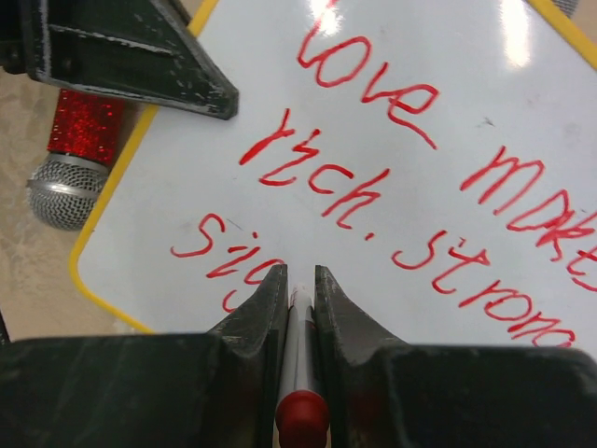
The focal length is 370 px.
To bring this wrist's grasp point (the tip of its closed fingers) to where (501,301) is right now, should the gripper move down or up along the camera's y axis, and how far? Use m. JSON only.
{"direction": "down", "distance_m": 0.021}

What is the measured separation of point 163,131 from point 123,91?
2.5cm

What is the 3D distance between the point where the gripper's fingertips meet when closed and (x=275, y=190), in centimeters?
5.1

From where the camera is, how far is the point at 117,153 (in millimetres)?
271

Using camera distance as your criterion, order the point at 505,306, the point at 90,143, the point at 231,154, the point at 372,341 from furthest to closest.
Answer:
the point at 90,143 > the point at 505,306 > the point at 231,154 > the point at 372,341

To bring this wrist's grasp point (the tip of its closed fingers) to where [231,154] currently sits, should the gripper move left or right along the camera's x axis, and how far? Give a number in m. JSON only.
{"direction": "left", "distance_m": 0.034}

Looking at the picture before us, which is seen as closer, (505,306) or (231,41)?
(231,41)

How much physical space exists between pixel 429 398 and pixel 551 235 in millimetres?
184

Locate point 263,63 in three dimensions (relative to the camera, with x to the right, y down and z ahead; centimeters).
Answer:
(-1.8, -7.2, 15.8)

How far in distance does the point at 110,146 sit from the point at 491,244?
24.4cm

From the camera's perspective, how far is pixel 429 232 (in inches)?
7.20

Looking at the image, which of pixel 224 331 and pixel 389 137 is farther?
pixel 389 137

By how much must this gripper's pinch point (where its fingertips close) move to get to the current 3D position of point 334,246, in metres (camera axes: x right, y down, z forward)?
(0.016, -0.009, 0.041)

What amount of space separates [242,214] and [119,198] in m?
0.066

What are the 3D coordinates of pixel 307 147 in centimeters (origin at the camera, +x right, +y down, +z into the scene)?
(0.1, -3.8, 17.1)

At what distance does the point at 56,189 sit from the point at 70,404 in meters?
0.237

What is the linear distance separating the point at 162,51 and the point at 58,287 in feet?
0.688

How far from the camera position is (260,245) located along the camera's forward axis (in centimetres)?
19.5

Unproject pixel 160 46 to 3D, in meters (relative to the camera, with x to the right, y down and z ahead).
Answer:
(-0.060, -0.076, 0.151)

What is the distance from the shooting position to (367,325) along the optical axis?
0.090 m

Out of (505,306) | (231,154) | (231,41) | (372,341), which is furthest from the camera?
(505,306)

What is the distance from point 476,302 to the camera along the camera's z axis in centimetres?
19.6

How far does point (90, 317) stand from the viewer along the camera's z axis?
0.893ft

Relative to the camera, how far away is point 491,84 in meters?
0.155

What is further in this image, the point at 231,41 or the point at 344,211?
the point at 344,211

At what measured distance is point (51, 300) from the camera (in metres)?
0.270

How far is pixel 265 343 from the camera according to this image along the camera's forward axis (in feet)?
0.249
